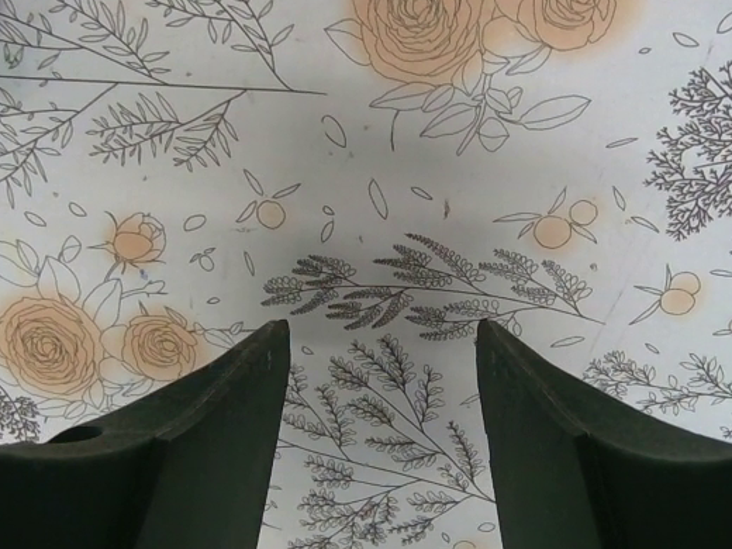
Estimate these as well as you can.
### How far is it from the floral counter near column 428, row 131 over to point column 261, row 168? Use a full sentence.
The floral counter near column 428, row 131 and point column 261, row 168 are 2.1 inches apart.

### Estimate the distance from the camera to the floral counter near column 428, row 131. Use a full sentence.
The camera sees the floral counter near column 428, row 131 at a depth of 6.5 inches.

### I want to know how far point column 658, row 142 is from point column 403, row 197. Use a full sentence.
In the real scene, point column 658, row 142 and point column 403, row 197 are separated by 3.1 inches, point to point.

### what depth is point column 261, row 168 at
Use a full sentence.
The distance between the lens and point column 261, row 168 is 6.8 inches.

